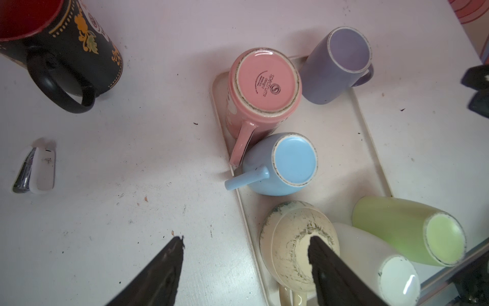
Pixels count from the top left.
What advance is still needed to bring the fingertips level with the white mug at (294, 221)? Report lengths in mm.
84

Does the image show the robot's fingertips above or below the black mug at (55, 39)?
Below

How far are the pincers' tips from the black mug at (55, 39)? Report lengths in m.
0.277

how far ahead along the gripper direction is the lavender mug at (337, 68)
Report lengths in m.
0.208

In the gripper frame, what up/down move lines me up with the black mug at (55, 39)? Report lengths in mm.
up: 105

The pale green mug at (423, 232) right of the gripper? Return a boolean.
True

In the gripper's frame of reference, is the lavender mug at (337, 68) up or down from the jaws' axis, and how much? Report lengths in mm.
up: 76

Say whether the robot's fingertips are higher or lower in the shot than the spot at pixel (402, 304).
Higher

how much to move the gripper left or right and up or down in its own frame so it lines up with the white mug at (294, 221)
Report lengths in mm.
right: 59, down: 73

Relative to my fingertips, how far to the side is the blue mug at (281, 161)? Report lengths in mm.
right: 41

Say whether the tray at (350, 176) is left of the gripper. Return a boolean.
False

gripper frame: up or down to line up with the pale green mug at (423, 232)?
down

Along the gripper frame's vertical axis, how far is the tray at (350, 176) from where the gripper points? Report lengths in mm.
down: 93

